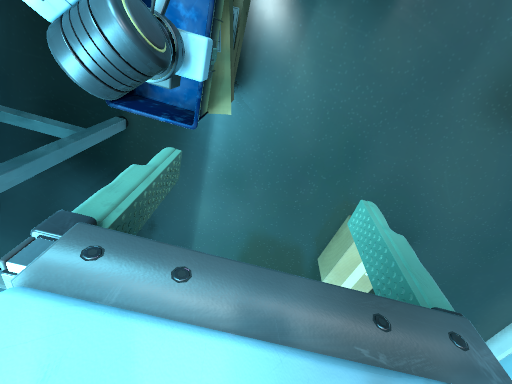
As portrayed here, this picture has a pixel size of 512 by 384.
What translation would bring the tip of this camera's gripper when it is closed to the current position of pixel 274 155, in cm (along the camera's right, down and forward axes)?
(6.6, -14.5, 83.9)

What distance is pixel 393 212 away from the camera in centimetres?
108.1

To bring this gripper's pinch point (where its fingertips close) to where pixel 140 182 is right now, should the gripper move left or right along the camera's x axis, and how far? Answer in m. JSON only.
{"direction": "left", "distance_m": 0.058}

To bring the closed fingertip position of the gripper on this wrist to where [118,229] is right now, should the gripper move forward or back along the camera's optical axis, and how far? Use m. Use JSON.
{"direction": "back", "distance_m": 0.066}

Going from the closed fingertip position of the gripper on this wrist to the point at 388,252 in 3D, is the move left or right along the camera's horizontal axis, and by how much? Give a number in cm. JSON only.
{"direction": "right", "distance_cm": 5.2}

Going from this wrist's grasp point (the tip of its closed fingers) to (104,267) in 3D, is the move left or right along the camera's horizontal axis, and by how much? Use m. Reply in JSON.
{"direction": "left", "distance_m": 0.042}

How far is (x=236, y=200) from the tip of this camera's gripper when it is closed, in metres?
0.966

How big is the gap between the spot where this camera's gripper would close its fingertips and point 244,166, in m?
0.881

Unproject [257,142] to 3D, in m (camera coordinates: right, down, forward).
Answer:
(0.006, -0.195, 0.970)

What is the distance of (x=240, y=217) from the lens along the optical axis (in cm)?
115.8

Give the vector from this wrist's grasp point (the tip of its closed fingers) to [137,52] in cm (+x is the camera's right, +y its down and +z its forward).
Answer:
(-9.8, -10.4, 3.3)

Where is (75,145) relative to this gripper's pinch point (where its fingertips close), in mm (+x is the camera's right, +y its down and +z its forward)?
(-535, -134, 565)

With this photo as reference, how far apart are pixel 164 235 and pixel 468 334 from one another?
130.9cm

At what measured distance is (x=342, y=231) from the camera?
1.105 meters

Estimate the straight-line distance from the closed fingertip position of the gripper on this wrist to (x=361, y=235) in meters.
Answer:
0.059

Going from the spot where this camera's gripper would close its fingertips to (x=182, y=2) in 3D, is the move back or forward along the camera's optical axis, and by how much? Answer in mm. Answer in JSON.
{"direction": "forward", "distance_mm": 363}

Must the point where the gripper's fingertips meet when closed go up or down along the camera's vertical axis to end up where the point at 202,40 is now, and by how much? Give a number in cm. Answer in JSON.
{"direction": "up", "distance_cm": 17.0}

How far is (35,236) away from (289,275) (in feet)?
0.236

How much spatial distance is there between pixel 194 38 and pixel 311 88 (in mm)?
664

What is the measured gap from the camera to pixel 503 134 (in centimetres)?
88.5
